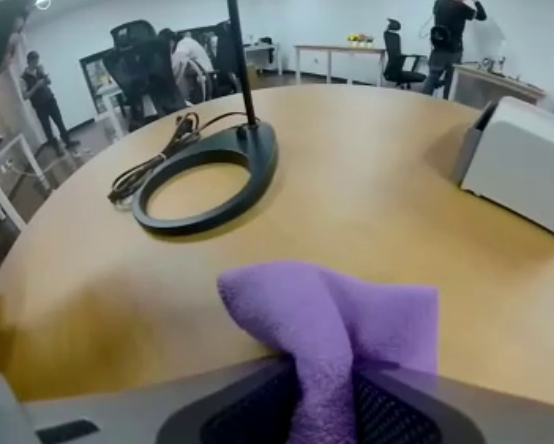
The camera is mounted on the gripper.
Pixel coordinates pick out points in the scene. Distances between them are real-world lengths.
| direct distance pixel (193, 337)–pixel (442, 329) | 15.0 cm |
| sensor-to-pixel (202, 362) distance | 12.1 cm |
| farther from camera (pixel (196, 46) vs pixel (390, 266)) | Pixel (196, 46) |
| sensor-to-pixel (258, 184) distance | 22.6 cm |
| distance between pixel (202, 362) and pixel (196, 46) | 267.2 cm |
| greater camera distance (pixel (455, 43), pixel (193, 337)) | Pixel (455, 43) |
| measured depth of pixel (442, 329) | 11.0 cm |
